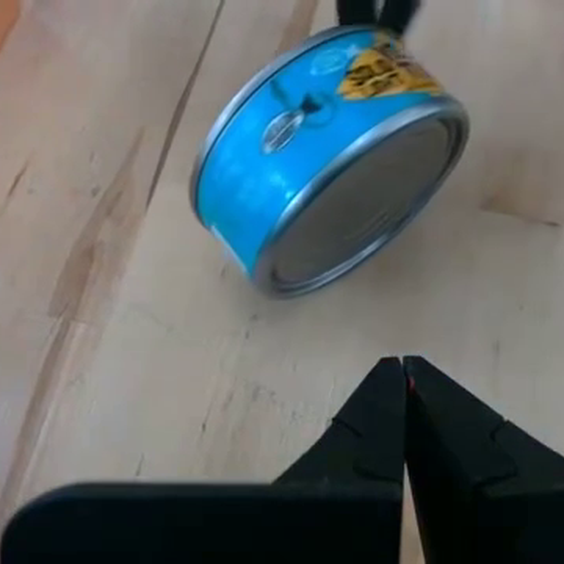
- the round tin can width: 6.9 cm
